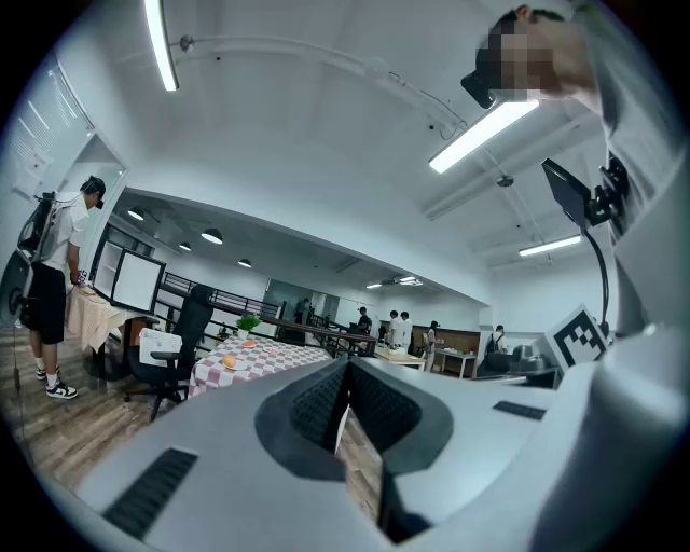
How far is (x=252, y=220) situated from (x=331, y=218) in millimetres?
1100

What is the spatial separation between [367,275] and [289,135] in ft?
16.840

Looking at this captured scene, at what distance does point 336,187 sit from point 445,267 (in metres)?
2.551

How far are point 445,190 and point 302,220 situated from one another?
2.569 meters

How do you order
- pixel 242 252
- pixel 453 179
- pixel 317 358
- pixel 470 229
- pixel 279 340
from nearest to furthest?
1. pixel 317 358
2. pixel 279 340
3. pixel 453 179
4. pixel 470 229
5. pixel 242 252

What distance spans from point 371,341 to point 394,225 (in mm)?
1910

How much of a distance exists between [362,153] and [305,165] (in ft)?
3.158

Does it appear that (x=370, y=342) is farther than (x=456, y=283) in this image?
No

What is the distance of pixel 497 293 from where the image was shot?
358.7 cm

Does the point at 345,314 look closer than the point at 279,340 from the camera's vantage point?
No

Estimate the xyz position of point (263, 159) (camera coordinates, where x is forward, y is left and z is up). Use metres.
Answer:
(2.030, 1.275, 1.840)

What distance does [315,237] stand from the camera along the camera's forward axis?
2145 mm

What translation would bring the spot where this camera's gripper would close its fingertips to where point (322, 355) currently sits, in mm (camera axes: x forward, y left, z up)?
(1552, 259, -794)

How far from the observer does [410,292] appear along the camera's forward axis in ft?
21.106

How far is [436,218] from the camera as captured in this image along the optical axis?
2.844 m

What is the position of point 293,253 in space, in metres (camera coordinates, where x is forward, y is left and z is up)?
(5.928, 1.967, 0.895)

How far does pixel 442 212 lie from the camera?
267.8 cm

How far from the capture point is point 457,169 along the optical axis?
201.6 centimetres

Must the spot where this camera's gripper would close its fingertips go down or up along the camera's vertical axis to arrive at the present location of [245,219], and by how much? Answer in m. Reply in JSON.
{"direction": "up", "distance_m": 0.854}

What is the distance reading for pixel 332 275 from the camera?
6203 mm

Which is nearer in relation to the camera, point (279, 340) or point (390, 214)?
point (279, 340)

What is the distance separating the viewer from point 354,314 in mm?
6113

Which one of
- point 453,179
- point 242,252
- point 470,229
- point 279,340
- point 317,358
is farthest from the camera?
point 242,252

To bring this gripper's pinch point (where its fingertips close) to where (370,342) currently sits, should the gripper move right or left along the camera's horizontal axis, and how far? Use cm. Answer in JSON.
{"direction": "right", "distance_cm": 34.8}

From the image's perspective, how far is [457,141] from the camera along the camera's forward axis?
3.483 ft

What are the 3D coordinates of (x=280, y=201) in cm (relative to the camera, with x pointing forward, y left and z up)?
(204.1, 90.1, 106.1)

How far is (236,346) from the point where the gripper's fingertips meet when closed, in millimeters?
1464
